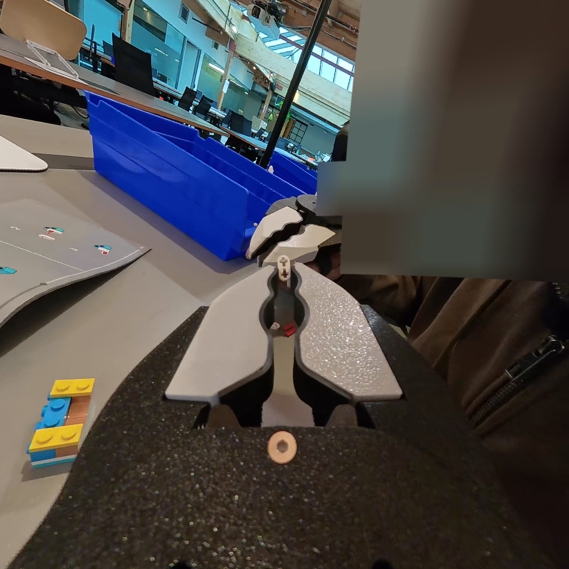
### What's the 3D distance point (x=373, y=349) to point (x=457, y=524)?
4.2 cm

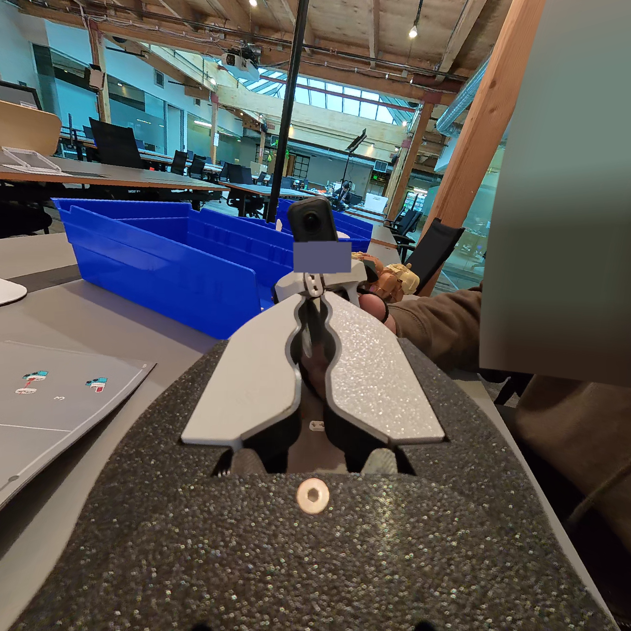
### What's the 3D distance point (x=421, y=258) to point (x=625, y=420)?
100.6 cm

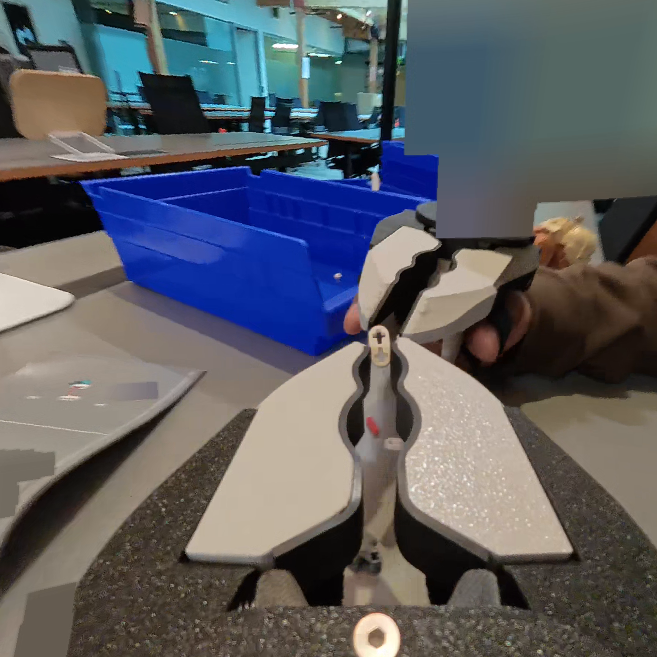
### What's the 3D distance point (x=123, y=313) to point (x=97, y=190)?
12.7 cm

